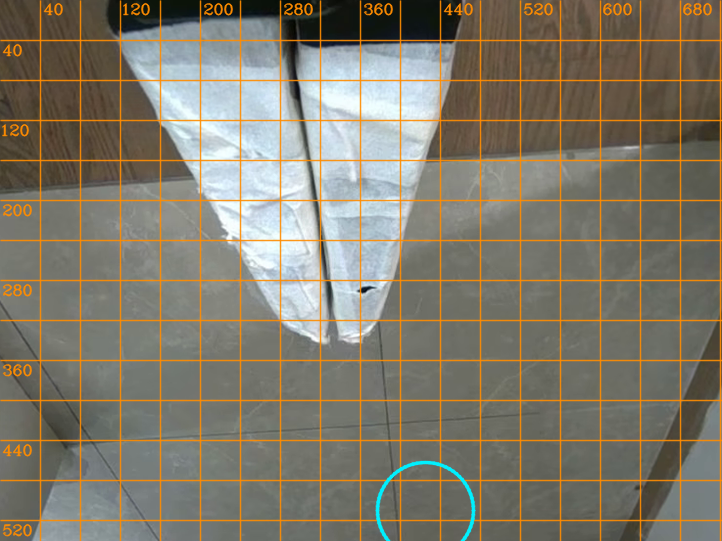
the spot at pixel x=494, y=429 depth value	1309 millimeters
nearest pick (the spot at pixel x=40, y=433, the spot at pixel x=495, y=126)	the spot at pixel x=495, y=126
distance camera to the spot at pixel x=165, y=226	949 millimeters
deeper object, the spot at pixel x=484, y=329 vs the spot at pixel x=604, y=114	the spot at pixel x=484, y=329
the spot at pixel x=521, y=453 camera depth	1374 millimeters
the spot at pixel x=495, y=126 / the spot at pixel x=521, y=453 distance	816 millimeters
